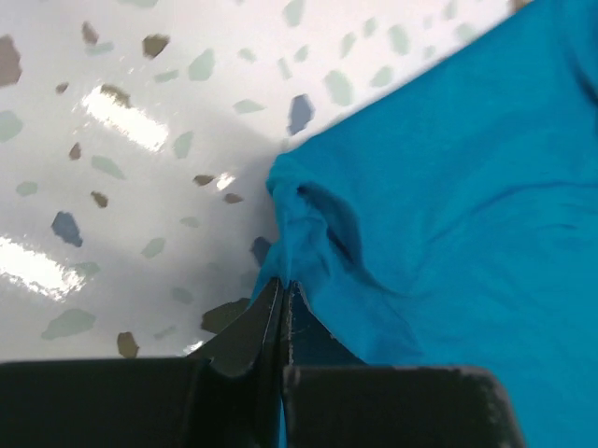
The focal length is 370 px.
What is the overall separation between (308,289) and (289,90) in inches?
4.05

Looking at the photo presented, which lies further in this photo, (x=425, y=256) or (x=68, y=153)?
(x=425, y=256)

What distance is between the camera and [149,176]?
163 millimetres

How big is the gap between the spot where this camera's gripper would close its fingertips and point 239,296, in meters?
0.042

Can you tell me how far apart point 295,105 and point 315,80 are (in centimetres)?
1.8

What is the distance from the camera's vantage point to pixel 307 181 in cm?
18.0

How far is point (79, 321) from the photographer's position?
0.156 metres

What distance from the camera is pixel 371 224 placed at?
19.9 centimetres

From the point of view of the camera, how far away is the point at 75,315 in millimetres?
155

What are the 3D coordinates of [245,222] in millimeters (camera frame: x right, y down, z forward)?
(-30, -2, 180)

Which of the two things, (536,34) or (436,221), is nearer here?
(436,221)

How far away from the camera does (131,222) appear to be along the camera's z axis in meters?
0.161

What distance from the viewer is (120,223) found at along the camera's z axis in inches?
6.29

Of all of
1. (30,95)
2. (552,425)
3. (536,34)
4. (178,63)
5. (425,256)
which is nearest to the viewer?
(30,95)

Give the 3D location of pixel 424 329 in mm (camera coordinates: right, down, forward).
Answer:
(73, 62, 221)

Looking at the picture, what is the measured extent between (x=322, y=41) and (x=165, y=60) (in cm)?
8.1

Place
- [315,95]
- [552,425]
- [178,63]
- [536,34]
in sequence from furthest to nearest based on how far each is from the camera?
[552,425] > [536,34] > [315,95] > [178,63]

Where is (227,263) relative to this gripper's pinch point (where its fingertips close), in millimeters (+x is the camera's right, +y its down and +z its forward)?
(-30, -6, 30)

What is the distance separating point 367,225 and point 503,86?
0.138 metres

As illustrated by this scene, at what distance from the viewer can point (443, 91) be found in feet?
0.709

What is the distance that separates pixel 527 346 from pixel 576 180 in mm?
129

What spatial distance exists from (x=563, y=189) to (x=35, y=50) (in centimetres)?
32.5

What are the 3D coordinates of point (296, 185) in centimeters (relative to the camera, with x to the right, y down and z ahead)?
(-0.4, -2.0, 17.8)

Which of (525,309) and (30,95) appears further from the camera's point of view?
(525,309)

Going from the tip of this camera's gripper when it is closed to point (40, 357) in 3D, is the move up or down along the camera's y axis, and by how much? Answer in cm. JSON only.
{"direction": "down", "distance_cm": 3.1}

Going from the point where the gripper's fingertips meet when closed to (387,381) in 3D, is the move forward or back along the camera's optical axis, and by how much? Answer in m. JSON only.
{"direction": "back", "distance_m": 0.115}

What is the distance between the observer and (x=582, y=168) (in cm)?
27.2
